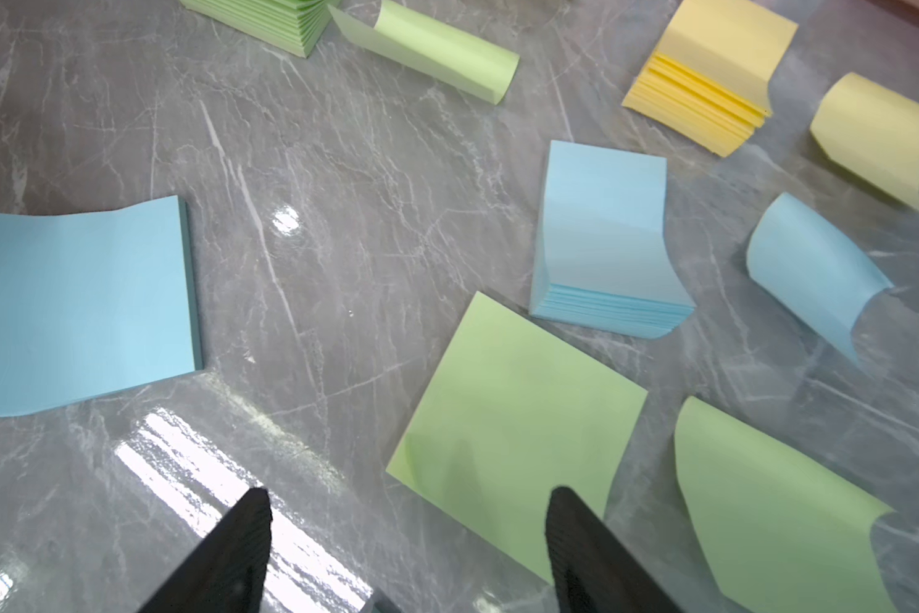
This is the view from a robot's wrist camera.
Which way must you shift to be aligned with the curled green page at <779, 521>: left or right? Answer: From what I can see, right.
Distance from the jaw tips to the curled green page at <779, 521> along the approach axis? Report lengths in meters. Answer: Approx. 0.041 m.
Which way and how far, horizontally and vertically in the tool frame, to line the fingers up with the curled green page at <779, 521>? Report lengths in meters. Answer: You'd move 0.141 m right and 0.063 m down.
